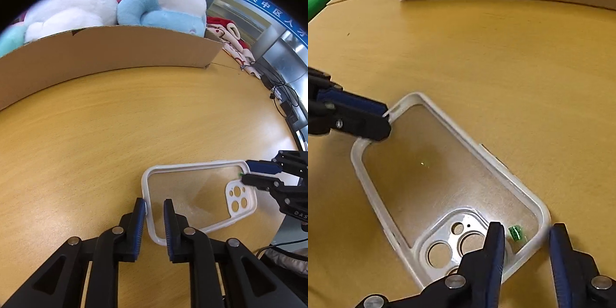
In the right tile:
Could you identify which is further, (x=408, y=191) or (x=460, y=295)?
(x=408, y=191)

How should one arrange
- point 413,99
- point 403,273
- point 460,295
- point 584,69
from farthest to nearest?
point 413,99
point 584,69
point 403,273
point 460,295

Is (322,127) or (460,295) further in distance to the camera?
(322,127)

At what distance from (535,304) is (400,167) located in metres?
0.122

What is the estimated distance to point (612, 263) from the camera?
0.345ft

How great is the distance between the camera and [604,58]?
17.0cm

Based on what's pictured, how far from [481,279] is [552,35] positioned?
196mm

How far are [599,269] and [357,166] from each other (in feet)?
0.587

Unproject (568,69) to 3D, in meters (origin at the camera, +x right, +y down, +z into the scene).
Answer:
(0.074, -0.061, 0.175)

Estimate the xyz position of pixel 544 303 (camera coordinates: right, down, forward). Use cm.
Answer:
(3.6, 7.1, 10.9)

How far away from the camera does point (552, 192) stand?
0.136 metres

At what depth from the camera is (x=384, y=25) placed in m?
0.329

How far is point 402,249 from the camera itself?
150 millimetres

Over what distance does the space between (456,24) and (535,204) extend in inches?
8.23

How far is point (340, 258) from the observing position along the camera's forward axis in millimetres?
165

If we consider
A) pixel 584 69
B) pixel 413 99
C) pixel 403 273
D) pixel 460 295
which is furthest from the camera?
pixel 413 99

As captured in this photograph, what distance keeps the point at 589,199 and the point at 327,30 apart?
53.3 cm

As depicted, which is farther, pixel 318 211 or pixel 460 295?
pixel 318 211

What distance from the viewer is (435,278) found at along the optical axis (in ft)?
0.444

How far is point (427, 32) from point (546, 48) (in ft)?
0.451

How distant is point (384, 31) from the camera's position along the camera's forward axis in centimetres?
31.7

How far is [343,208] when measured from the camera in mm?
186

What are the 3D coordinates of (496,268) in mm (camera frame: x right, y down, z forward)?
(11, 40, 89)
